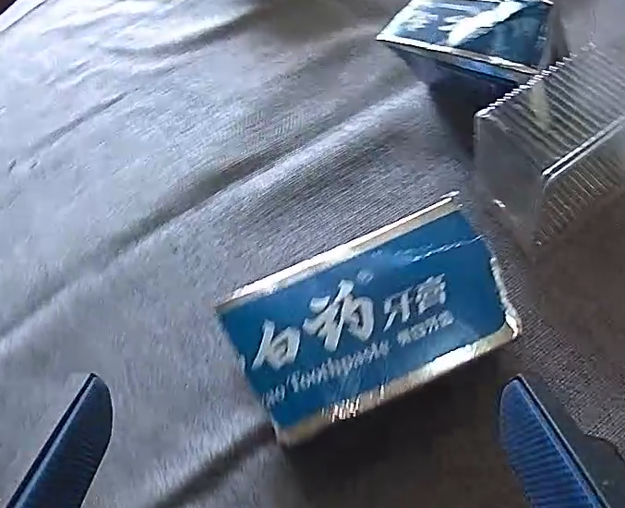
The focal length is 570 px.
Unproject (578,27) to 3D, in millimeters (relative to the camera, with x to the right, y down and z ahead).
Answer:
(150, -125, 275)

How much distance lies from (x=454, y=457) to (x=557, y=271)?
82 mm

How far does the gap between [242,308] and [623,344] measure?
13.7cm

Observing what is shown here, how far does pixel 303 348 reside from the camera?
0.170 metres

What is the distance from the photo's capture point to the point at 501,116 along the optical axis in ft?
0.607

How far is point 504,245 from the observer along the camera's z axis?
21.5cm

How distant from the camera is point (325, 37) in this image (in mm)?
307

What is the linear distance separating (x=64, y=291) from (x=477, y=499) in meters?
0.197

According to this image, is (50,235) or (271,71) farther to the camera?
(271,71)

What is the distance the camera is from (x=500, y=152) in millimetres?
191

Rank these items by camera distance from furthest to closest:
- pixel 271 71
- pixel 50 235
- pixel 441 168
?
1. pixel 271 71
2. pixel 50 235
3. pixel 441 168

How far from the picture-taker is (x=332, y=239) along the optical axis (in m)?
0.233

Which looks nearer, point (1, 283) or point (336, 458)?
point (336, 458)

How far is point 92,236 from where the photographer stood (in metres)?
0.261

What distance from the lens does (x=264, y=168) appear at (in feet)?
0.858

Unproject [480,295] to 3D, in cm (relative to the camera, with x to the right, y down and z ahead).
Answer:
(5.1, 1.3, 16.8)

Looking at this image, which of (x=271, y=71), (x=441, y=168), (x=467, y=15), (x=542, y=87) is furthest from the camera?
(x=271, y=71)

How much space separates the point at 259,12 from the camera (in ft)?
1.102

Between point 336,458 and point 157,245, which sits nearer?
point 336,458

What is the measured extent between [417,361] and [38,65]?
0.352 metres

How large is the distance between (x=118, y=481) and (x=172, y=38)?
0.887 feet

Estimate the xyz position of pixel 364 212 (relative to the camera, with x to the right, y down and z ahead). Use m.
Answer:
(0.022, -0.017, 0.237)

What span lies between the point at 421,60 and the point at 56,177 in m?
0.203
